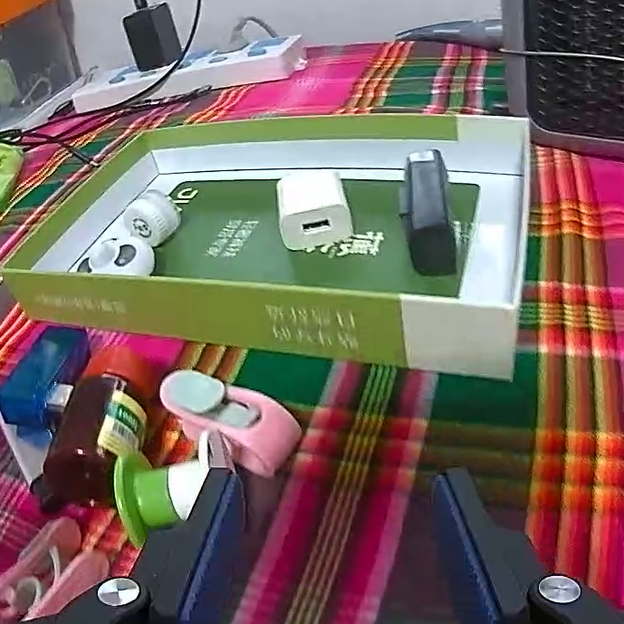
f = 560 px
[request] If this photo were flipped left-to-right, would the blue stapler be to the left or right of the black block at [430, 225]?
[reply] right
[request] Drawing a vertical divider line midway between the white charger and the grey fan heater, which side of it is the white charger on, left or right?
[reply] left
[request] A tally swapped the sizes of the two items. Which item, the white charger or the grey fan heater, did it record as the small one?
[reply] the grey fan heater
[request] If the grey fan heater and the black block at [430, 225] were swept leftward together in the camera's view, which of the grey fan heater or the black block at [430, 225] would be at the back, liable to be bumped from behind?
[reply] the grey fan heater
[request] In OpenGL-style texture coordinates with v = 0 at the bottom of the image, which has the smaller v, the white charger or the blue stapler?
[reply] the blue stapler
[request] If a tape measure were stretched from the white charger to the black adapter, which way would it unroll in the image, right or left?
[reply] left
